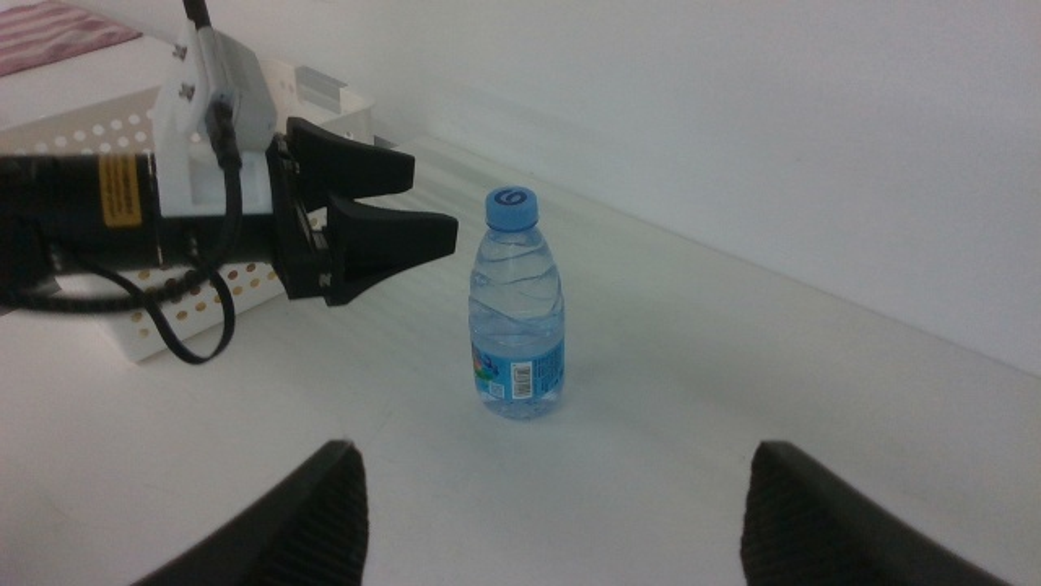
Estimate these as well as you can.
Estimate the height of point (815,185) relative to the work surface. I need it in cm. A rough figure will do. 9cm.
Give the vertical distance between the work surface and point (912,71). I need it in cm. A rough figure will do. 20cm.
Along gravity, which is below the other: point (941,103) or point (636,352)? Point (636,352).
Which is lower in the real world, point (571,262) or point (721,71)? Point (571,262).
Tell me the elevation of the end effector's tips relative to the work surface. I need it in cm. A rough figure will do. 29cm.
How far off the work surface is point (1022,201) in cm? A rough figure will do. 13cm.
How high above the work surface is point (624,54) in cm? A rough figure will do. 15cm.
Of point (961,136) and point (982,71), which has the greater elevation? Point (982,71).
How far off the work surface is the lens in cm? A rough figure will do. 39cm.
